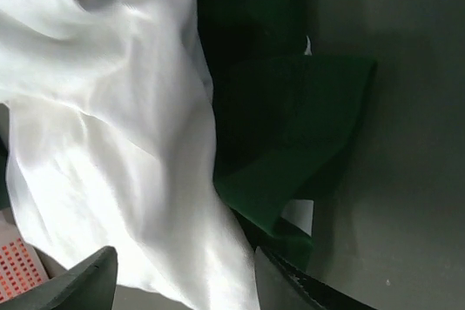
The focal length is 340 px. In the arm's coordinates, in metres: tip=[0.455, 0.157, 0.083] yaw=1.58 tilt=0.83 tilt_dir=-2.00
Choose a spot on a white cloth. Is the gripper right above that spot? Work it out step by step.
White cloth: pixel (100, 77)
Where the gripper would land: (200, 242)
Offset right in the picture ≈ -0.038 m
Offset up in the picture ≈ 0.069 m
Picture right, in the arm's axes = (cos(yaw), sin(yaw)) = (cos(1.58), sin(1.58)) = (-0.009, 1.000)
Picture up, in the arm's axes = (-sin(yaw), cos(yaw)) = (-1.000, -0.009)
Move = offset right × picture right + offset up × picture up = -0.038 × (-0.009, 1.000) + 0.069 × (-1.000, -0.009) = (-0.069, -0.039) m
Goal = tip + move = (0.455, 0.157) + (-0.069, -0.039) = (0.386, 0.118) m
Distance to move = √((-0.069)² + (-0.039)²) = 0.079 m
Lined up (within 0.02 m)? 0.079 ≥ 0.02, so no
